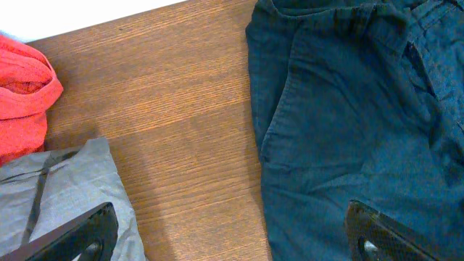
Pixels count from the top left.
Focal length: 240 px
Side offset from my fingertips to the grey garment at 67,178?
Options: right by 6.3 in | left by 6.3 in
left by 6.3 in
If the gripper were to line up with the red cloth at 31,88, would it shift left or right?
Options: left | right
left
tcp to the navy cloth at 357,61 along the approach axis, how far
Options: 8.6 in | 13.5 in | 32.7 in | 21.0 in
8.6 in
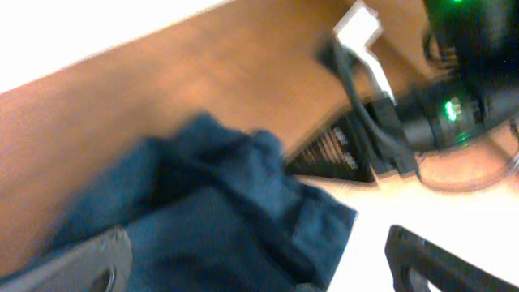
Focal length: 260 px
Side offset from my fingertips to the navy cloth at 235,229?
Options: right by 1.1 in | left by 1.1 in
left by 1.1 in
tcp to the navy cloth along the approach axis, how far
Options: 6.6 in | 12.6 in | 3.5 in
6.6 in
